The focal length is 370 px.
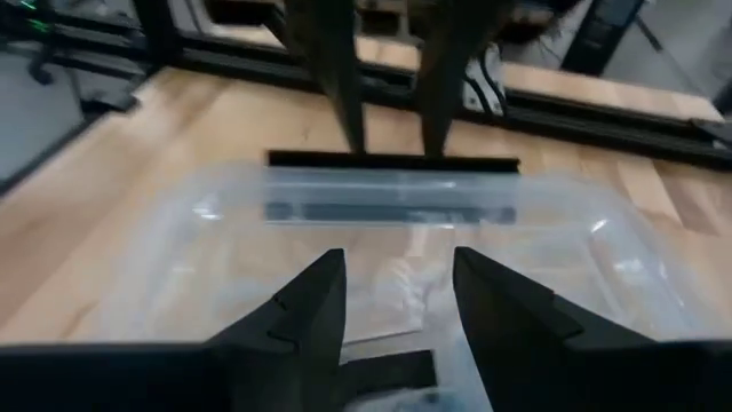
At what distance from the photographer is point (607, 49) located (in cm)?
202.3

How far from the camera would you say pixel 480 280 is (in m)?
0.08

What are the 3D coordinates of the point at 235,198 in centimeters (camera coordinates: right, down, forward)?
(-12.2, -0.5, 34.9)

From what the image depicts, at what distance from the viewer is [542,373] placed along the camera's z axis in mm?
62

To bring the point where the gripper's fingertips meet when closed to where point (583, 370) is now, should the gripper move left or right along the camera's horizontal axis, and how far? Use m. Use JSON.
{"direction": "right", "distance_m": 0.020}

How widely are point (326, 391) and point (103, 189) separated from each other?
35.6 cm

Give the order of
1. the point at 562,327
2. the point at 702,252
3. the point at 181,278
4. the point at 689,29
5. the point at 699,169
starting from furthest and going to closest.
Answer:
the point at 689,29 → the point at 699,169 → the point at 702,252 → the point at 181,278 → the point at 562,327

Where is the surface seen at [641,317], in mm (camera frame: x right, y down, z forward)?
(221, 91, 295)

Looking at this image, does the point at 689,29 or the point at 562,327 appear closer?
the point at 562,327

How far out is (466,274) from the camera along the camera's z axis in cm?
9.4

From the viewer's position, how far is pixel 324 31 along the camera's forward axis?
0.16 meters

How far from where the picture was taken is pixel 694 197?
398 millimetres

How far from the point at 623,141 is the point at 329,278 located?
0.48 metres

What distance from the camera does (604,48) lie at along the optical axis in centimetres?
202.5

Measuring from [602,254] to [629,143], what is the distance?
18.4cm

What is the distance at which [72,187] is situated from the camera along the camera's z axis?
1.122 feet

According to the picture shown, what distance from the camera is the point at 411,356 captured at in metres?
0.26

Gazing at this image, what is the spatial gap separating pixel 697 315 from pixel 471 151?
0.24 m

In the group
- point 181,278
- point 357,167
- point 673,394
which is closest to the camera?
point 673,394

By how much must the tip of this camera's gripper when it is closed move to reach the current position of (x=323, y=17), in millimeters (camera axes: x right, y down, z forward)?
(-29, -97, 48)

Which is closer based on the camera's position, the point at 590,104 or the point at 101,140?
the point at 101,140

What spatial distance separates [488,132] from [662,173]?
0.658ft

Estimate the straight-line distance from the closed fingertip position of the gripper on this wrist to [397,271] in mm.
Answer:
201

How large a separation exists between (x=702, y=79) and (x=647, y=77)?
1.125 feet

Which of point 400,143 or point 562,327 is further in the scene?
point 400,143

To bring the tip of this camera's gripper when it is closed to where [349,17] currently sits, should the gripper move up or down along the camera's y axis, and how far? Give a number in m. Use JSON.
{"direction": "up", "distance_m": 0.098}

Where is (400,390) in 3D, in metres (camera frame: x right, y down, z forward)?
(0.023, 0.122, 0.242)
